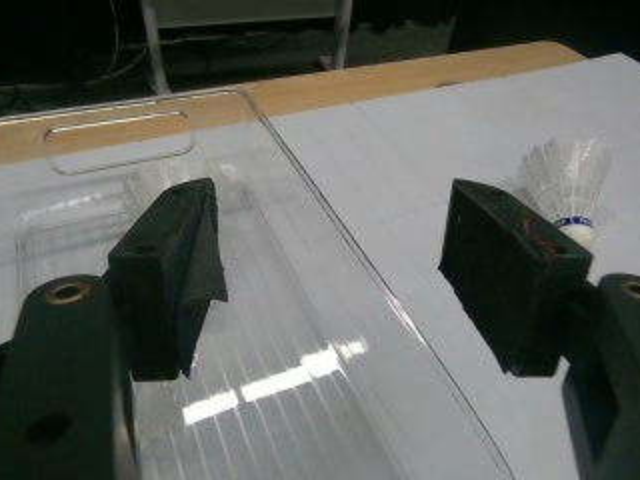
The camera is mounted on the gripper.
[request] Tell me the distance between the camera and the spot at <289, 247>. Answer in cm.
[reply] 28.8 cm.
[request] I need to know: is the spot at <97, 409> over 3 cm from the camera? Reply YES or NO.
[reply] YES.
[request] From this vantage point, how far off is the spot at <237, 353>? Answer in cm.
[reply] 23.2 cm.
